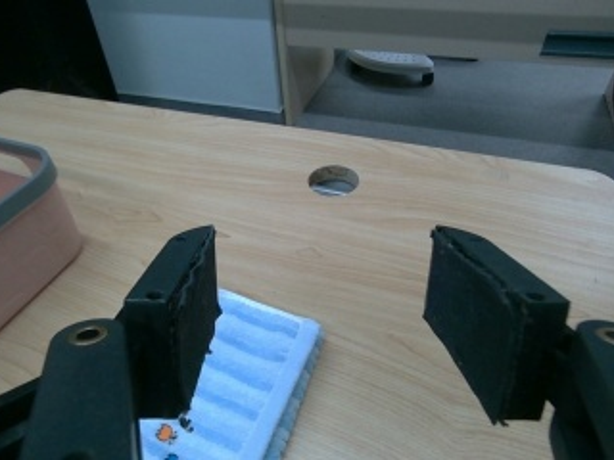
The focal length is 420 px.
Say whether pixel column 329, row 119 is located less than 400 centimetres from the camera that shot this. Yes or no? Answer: yes
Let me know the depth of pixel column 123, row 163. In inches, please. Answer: 17.8 inches
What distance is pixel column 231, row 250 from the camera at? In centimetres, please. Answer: 34.7 centimetres
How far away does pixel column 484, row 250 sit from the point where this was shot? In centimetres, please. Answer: 8.7 centimetres
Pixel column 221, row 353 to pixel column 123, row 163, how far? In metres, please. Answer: 0.288 metres
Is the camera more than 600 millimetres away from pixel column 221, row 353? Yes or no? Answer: no
